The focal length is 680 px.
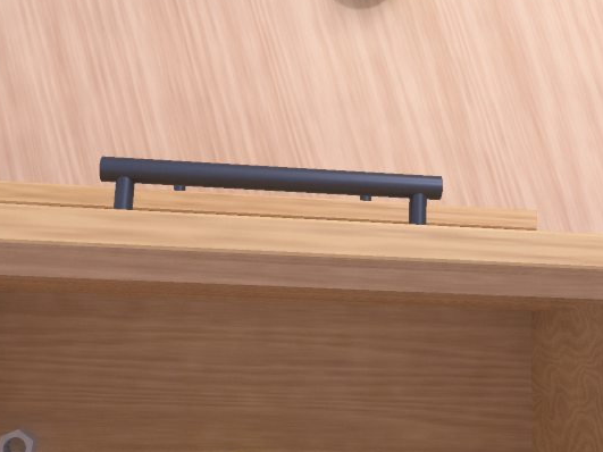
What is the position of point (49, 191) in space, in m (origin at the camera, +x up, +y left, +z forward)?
(0.019, 0.139, 0.383)

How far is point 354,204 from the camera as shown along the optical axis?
0.39 meters

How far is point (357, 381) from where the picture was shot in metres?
0.36

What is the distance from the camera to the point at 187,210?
38.5 centimetres

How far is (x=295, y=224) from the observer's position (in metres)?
0.22

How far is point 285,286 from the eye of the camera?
245mm

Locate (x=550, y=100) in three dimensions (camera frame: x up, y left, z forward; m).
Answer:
(0.110, -0.219, 0.583)

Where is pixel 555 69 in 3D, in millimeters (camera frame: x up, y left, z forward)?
(139, -226, 588)

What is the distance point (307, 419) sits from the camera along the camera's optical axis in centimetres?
35.9

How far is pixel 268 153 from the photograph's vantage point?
1.846 ft

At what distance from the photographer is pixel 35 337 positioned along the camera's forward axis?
0.36 m

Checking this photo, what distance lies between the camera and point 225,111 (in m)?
0.57
